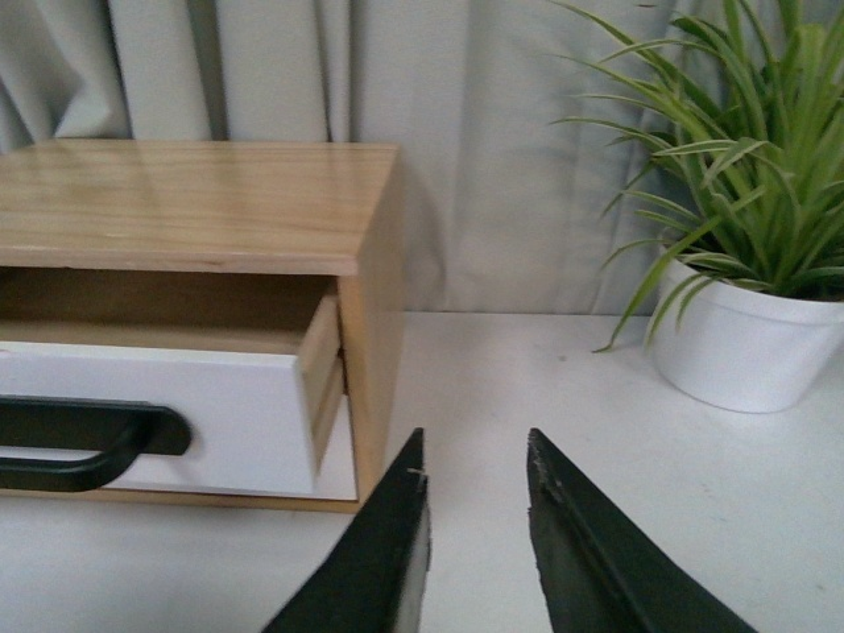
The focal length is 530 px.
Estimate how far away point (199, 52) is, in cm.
48.5
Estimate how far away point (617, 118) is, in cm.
50.5
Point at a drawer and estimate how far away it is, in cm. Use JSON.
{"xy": [261, 412], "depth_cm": 22.7}
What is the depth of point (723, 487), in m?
0.41
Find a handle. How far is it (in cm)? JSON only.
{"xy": [119, 429], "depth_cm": 22.9}
